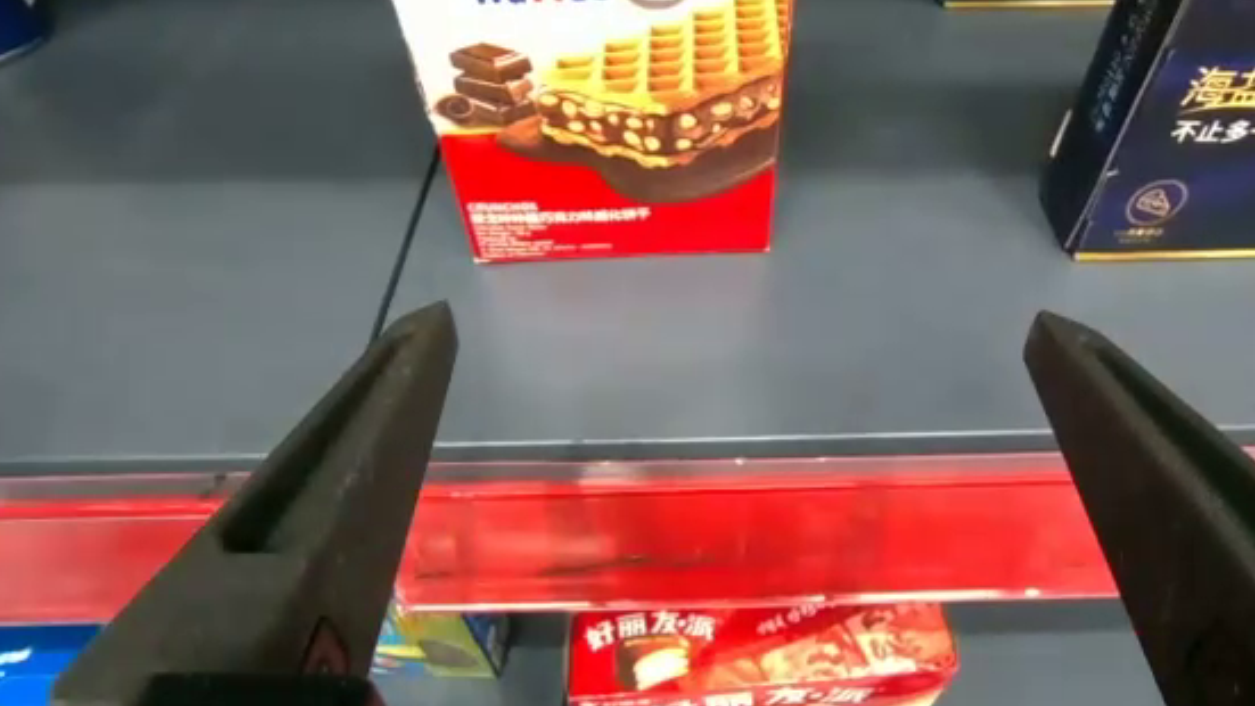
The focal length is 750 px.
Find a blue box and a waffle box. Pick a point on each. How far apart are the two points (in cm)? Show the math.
Blue box: pixel (1244, 92), depth ≈ 20.2 cm
Waffle box: pixel (611, 92), depth ≈ 20.3 cm
Offset across the image ≈ 17.2 cm
Depth offset = 20.3 - 20.2 = 0.1 cm
Total distance = √(offset across the image² + depth offset²) = √(17.2² + 0.1²) = 17.2 cm
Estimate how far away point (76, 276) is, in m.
0.247
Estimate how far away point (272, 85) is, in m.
0.318
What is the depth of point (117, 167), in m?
0.284
